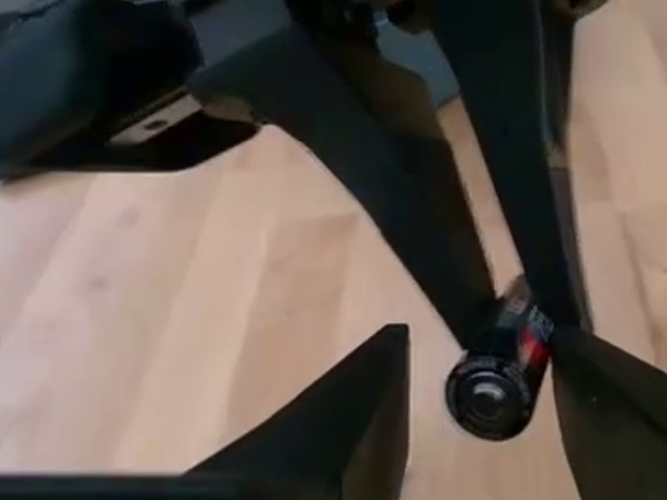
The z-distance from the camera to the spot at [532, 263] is 10.8 centimetres.
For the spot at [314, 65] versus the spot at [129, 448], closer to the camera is the spot at [314, 65].
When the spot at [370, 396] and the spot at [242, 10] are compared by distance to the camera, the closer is the spot at [370, 396].
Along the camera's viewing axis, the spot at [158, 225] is 39.3 centimetres out.
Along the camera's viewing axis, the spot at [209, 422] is 28.4 centimetres out.
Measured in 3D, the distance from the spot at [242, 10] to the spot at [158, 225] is 29.6 centimetres.
